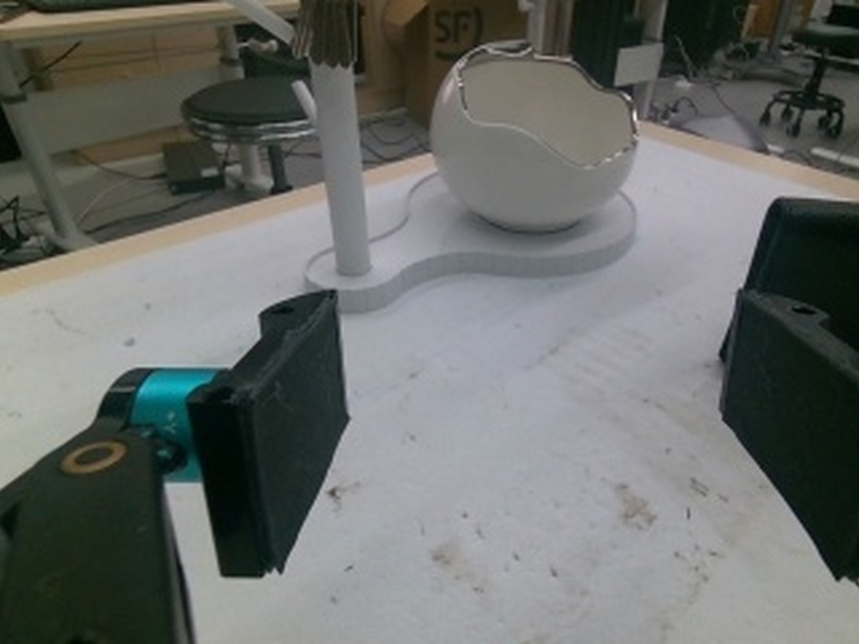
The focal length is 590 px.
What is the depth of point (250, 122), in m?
1.040
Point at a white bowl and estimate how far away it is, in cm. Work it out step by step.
Pixel: (551, 165)
Edges: (433, 122), (633, 165)
Size in the image = √((633 - 433)² + (165 - 122)²) = 205 px
Physical size ≈ 12.5 cm
Distance = focal length · physical size / size in the image = 590 · 12.5 / 205 = 36.0 cm
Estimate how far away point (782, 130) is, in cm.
284.2
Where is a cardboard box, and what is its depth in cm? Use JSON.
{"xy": [433, 28], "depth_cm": 241.4}
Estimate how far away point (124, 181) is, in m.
2.063
